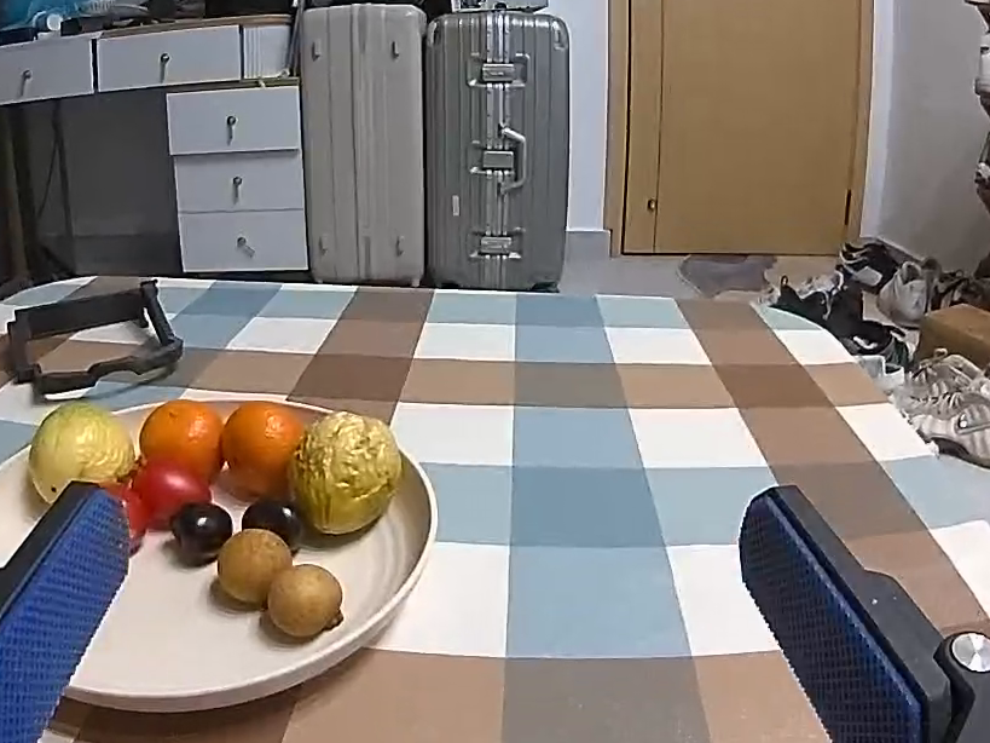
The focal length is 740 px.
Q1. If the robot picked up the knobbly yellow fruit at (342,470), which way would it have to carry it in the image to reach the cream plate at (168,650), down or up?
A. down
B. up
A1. A. down

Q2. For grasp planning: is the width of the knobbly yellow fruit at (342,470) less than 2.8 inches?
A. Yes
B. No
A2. A. Yes

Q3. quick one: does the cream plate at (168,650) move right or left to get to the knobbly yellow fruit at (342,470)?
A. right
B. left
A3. A. right

